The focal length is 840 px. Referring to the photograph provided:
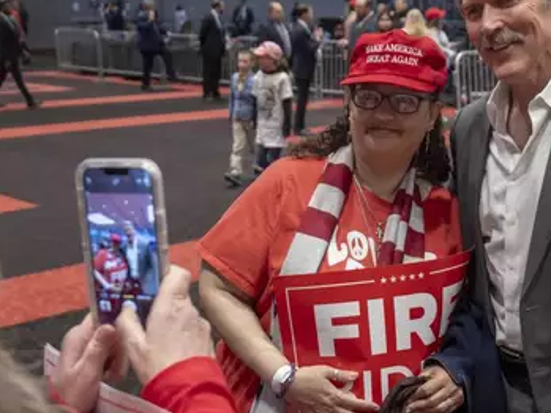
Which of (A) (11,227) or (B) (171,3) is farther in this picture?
(B) (171,3)

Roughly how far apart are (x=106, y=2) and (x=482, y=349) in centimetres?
2813

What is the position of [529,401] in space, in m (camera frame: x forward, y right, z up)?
(1.85, 0.56, -0.43)

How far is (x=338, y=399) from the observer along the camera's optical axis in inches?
70.2

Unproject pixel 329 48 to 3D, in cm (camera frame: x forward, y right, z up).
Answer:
(1540, 97, 287)

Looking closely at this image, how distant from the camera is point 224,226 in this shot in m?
1.91

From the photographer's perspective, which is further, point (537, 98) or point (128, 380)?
point (537, 98)

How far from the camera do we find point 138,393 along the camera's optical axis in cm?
119

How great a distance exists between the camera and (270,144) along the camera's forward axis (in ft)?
27.3

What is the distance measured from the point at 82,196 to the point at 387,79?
0.78 metres

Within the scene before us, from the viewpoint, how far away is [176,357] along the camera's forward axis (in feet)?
3.71

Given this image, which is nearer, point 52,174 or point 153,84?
point 52,174

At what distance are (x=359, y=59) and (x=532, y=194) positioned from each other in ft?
1.60

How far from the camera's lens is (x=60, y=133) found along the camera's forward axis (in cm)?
1142

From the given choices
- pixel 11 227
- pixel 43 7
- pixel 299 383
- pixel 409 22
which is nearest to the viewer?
pixel 299 383

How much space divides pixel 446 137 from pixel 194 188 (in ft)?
20.8

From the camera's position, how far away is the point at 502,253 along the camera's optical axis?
1.86 meters

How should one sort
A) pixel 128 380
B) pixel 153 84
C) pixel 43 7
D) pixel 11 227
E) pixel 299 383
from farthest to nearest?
pixel 43 7 → pixel 153 84 → pixel 11 227 → pixel 299 383 → pixel 128 380

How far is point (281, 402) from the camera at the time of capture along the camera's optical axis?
6.17 ft

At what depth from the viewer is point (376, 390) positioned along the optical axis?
1.82m

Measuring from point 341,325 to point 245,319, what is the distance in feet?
0.82

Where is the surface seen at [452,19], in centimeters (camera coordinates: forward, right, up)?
(1893, 392, 414)

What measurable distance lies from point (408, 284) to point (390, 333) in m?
0.11
